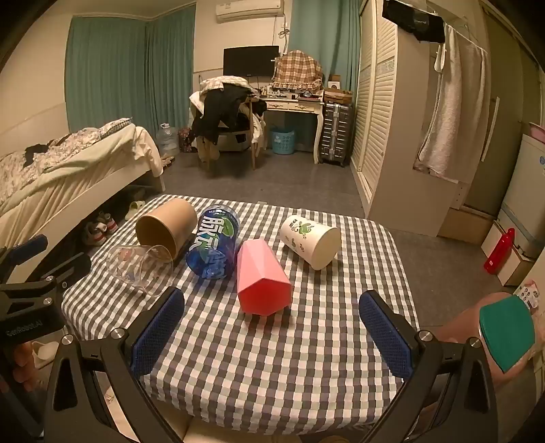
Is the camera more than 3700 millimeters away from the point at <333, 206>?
No
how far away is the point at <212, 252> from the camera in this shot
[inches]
10 inches
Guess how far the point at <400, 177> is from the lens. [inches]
43 inches
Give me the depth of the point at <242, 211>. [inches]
18 inches
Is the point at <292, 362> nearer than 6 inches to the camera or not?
No
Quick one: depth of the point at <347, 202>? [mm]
1612 millimeters
